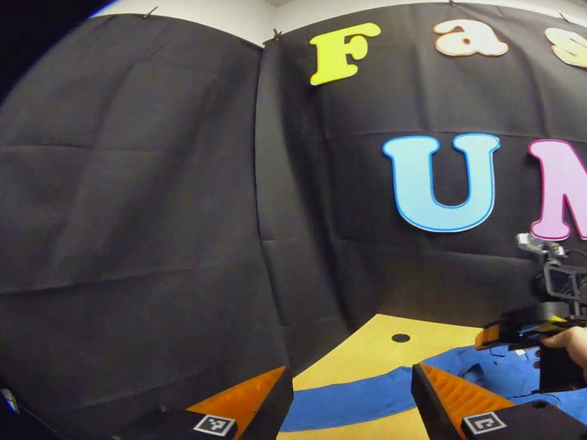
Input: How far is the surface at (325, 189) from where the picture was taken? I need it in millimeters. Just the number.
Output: 899
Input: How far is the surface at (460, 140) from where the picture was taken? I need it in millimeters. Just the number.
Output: 577
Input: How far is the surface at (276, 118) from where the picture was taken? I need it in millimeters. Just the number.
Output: 919
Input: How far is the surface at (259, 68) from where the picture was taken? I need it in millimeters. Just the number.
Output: 886
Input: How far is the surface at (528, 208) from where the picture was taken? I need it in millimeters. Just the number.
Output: 478
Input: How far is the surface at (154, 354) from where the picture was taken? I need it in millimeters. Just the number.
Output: 588
